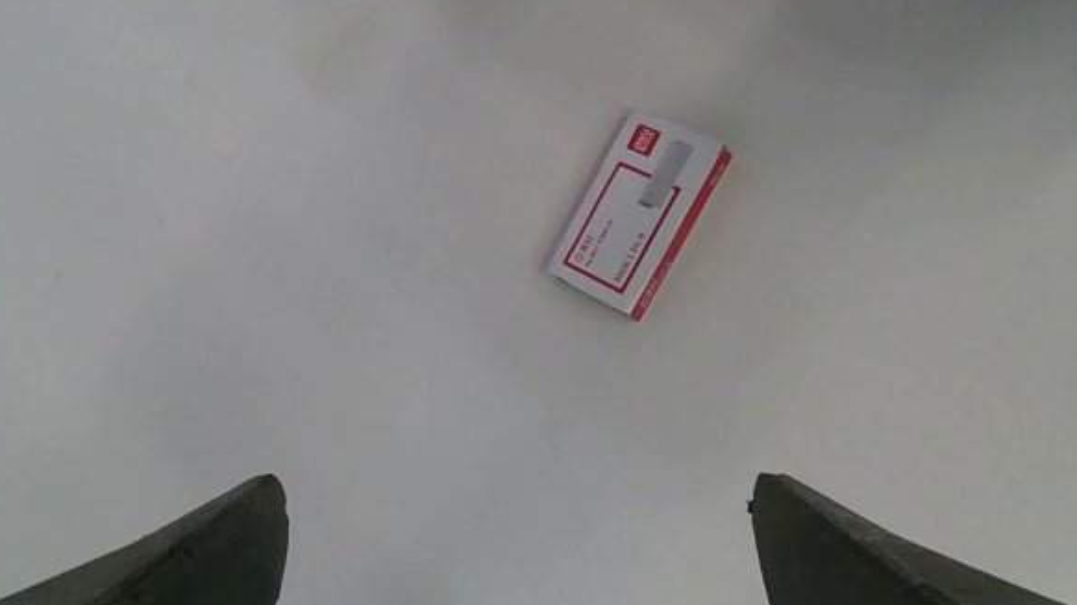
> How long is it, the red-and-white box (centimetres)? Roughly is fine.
7 centimetres
